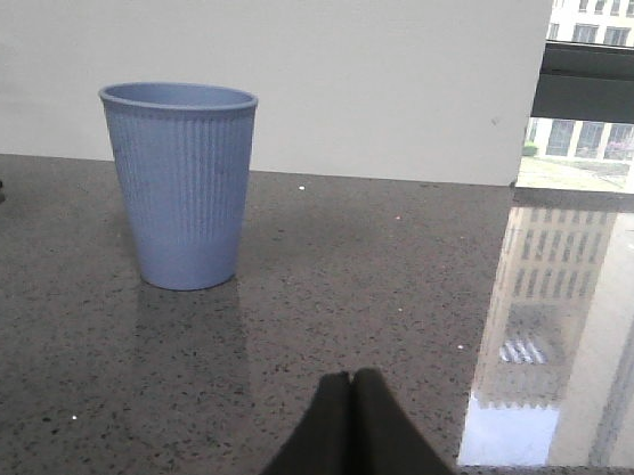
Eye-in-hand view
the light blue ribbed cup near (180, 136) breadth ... 6.6 cm
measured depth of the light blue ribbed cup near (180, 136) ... 27.7 cm
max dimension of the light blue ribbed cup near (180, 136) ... 12.5 cm
